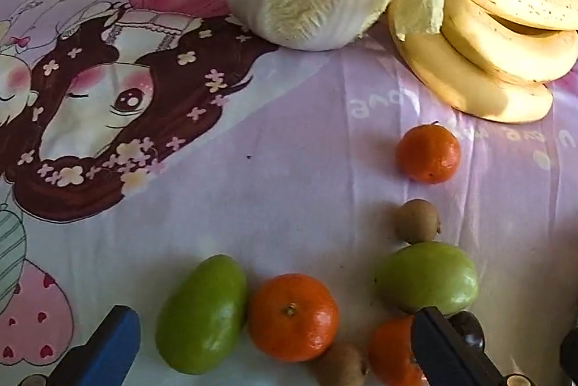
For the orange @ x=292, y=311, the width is 0.039 m.
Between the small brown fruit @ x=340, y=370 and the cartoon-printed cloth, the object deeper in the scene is the cartoon-printed cloth.
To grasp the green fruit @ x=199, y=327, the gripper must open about 0.035 m.
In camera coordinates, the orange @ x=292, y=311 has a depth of 0.142 m.
